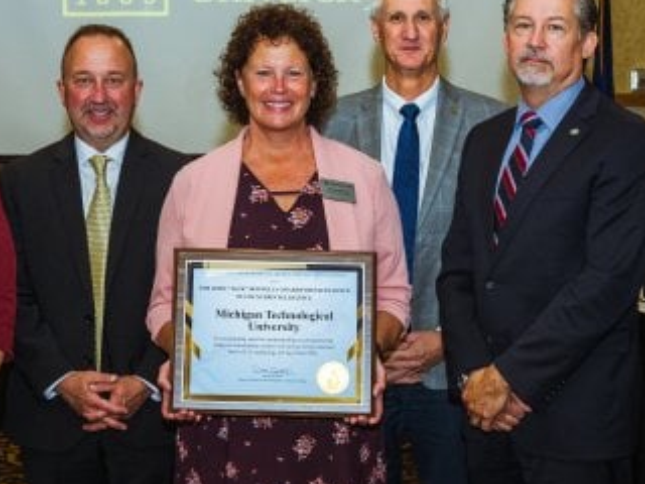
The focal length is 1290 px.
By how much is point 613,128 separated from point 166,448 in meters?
1.32

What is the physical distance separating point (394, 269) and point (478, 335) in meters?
0.26

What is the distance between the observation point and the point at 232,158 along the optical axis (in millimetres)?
3044

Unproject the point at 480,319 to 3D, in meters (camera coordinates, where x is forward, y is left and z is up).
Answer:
(3.13, -0.37, -0.18)

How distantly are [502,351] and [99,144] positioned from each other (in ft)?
3.68

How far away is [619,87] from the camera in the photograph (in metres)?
8.76

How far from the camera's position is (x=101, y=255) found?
10.5 ft

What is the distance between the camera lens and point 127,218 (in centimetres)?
320

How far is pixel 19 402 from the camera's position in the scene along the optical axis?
126 inches

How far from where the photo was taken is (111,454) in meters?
3.18

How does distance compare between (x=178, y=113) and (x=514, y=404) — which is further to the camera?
(x=178, y=113)

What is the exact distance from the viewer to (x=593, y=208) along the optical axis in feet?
9.81

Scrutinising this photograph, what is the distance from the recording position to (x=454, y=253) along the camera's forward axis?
3.23 meters

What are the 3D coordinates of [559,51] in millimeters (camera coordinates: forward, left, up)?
(3095, -558, 451)

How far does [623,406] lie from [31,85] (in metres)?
5.33

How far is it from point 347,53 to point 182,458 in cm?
510

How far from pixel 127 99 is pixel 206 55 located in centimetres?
448

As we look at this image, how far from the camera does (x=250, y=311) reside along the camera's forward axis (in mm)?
2810

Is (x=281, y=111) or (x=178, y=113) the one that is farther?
(x=178, y=113)

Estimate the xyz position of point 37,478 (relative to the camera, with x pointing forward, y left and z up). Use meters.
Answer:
(3.20, 0.71, -0.59)
